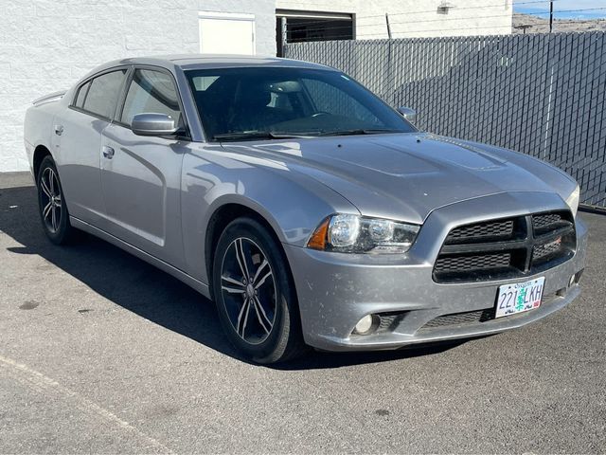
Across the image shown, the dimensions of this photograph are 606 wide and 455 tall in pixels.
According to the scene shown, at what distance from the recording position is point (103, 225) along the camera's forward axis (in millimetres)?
5832

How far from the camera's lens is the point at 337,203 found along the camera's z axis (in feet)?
12.4

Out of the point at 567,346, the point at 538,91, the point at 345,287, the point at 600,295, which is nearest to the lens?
the point at 345,287

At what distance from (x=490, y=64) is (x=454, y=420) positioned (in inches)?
319

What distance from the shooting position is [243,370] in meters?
4.19

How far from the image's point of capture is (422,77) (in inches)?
485

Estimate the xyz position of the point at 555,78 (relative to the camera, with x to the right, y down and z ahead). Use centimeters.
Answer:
(325, -192, 998)

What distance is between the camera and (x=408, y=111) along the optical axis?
6125mm

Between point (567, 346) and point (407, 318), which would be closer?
point (407, 318)

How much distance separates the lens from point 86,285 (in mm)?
5801

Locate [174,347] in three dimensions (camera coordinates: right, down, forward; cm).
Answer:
(-75, 70, 454)

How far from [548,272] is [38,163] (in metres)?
4.85

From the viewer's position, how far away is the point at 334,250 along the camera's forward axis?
3734 mm

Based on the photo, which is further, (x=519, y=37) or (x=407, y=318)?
(x=519, y=37)

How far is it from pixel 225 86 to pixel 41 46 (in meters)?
7.89

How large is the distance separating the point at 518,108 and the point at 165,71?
6.47 m

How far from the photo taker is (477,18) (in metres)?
23.1

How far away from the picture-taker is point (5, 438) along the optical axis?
11.2 ft

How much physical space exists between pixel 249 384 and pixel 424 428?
0.97 metres

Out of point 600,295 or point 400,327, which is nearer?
point 400,327

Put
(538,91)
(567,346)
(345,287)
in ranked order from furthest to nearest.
1. (538,91)
2. (567,346)
3. (345,287)

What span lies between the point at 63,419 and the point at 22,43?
9558 mm

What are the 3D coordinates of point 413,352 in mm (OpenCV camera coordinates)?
(629, 710, 4418)
